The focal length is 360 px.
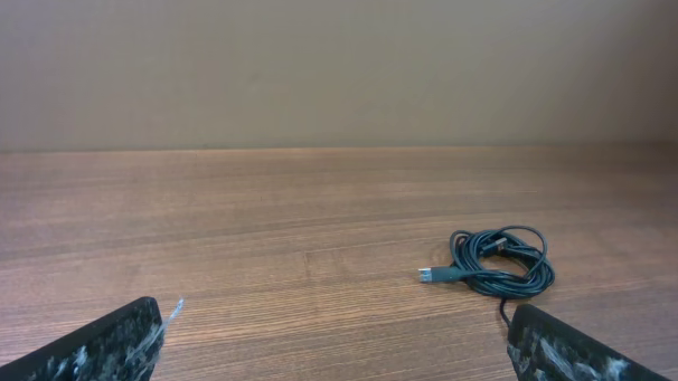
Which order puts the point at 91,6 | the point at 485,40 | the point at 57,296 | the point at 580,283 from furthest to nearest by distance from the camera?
the point at 485,40 > the point at 91,6 > the point at 580,283 > the point at 57,296

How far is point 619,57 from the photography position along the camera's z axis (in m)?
0.69

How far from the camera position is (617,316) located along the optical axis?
341 millimetres

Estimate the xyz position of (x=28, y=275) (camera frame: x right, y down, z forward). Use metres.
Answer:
(-0.284, 0.078, 0.329)

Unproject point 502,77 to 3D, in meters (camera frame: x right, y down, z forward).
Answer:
(0.300, -0.206, 0.659)

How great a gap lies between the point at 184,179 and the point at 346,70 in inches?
11.89

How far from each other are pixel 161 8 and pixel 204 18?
0.06 m

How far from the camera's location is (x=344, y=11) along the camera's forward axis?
0.54 meters

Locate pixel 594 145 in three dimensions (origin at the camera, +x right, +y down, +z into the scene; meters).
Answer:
(0.541, -0.095, 0.758)

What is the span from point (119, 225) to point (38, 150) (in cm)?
27.1

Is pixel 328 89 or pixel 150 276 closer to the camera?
pixel 150 276

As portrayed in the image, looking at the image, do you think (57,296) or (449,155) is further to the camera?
(449,155)

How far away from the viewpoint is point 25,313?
0.29 metres

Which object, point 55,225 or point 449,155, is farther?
point 449,155

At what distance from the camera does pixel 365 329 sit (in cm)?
30.8

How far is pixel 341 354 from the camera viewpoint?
0.934 ft

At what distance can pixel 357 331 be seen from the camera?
305 mm

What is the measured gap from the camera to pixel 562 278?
383mm

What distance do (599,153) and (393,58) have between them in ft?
1.55

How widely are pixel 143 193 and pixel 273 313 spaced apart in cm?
26.2

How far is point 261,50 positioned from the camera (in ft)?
1.79

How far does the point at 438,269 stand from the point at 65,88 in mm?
559

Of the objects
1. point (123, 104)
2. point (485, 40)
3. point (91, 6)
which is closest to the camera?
point (91, 6)
